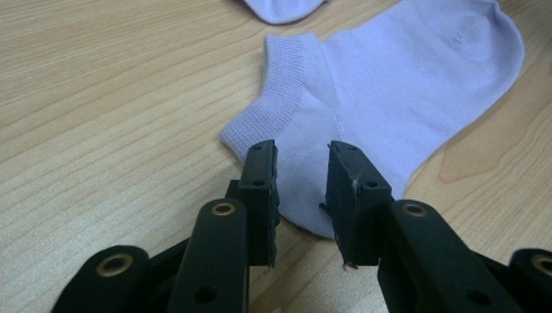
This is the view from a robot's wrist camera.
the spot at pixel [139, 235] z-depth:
9.8 cm.
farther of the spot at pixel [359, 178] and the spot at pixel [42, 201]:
The spot at pixel [42, 201].
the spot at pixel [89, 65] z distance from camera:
12.9 cm.
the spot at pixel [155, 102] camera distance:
12.4 cm.
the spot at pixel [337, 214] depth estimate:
8.5 cm.
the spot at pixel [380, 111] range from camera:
13.6 cm.
